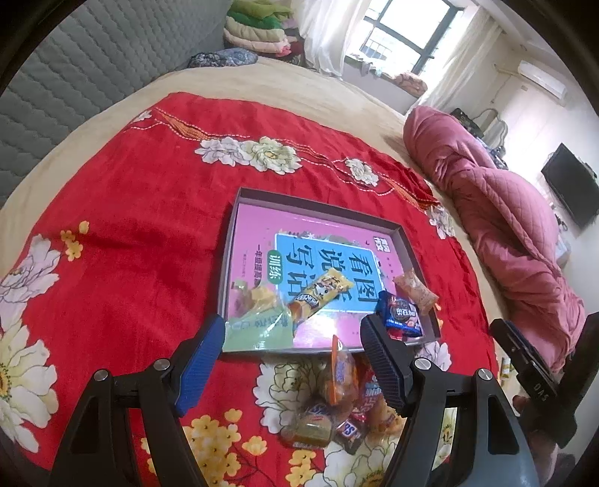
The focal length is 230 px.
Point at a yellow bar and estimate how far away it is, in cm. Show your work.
Position in the image: (322, 290)
Edges: (305, 287), (322, 308)
Span in pixels = sqrt((322 - 305)**2 + (308 - 287)**2) = 27 px
True span ~ 3.2 cm
Depth = focal length * true span / span in pixels = 230 * 3.2 / 27 = 27.3 cm
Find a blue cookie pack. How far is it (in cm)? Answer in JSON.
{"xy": [402, 314], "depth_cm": 28.8}
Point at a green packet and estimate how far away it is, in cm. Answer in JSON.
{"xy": [258, 330], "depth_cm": 20.8}
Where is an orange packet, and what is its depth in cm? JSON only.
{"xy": [416, 286], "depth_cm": 32.3}
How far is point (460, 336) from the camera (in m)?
0.34
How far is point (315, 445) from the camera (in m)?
0.17
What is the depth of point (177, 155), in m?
0.35
